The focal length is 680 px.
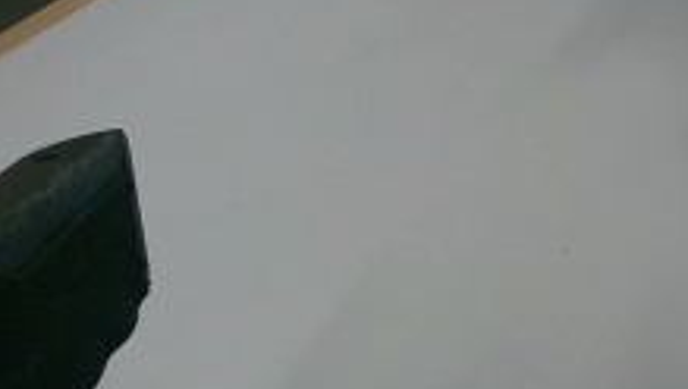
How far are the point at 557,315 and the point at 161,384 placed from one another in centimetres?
12.2

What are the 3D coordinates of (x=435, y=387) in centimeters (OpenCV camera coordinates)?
(2.6, 5.4, 18.9)

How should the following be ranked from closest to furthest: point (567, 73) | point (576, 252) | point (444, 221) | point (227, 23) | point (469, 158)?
point (576, 252) < point (444, 221) < point (469, 158) < point (567, 73) < point (227, 23)

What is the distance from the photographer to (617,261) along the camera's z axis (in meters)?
0.204

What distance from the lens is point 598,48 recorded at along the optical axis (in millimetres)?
295

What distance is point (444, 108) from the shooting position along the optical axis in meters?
0.289

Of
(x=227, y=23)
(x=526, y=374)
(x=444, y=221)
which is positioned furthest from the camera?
(x=227, y=23)

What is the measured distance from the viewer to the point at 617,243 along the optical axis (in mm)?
209

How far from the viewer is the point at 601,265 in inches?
8.06

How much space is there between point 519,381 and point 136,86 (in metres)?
0.275

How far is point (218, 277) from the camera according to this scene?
9.69 inches

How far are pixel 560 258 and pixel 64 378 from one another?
0.543 ft

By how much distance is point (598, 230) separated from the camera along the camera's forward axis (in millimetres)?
215

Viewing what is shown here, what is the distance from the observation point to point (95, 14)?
476 millimetres

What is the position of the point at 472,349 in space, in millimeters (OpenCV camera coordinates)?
(37, 45, 195)

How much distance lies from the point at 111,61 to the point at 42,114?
0.053m

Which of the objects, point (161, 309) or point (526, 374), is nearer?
point (526, 374)

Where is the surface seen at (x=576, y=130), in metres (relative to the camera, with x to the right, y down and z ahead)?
(0.090, -0.025, 0.256)

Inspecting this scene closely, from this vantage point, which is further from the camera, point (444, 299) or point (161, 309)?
point (161, 309)

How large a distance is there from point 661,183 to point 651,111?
4.2 cm

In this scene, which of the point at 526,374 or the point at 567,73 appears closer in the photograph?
the point at 526,374

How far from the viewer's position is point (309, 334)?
21.6cm

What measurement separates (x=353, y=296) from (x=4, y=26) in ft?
5.978
